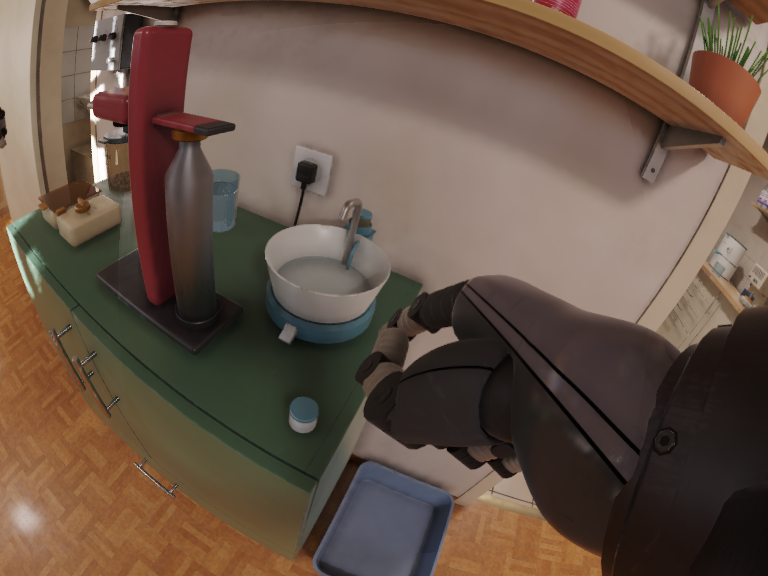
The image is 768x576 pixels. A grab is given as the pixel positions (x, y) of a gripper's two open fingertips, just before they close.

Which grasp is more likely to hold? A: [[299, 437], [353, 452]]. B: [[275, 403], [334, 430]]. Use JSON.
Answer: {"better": "B", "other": "finger_hits_object"}

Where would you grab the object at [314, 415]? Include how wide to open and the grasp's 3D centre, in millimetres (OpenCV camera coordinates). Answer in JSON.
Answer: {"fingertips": [[280, 415], [325, 423]], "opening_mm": 53, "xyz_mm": [-92, 151, 360]}

